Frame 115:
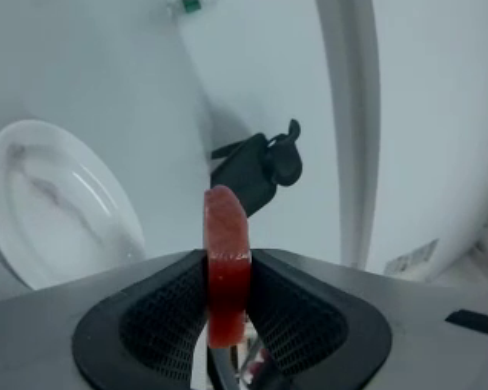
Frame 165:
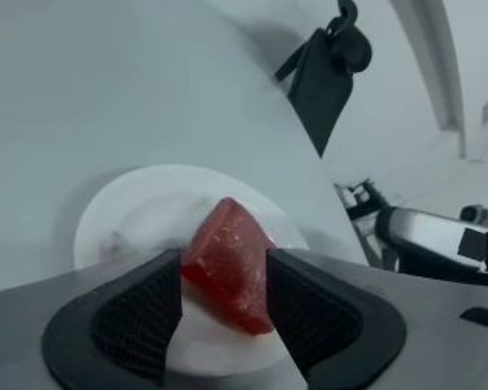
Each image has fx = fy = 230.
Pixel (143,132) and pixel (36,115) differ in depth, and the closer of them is pixel (36,115).
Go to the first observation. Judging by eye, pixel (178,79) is fifty-six centimetres from the camera.
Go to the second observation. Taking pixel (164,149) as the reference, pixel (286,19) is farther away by fifty-six centimetres.
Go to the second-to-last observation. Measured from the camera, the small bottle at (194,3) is sixty-one centimetres away.
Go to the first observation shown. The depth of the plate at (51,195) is thirteen centimetres.
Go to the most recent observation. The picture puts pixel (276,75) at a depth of fifty-nine centimetres.
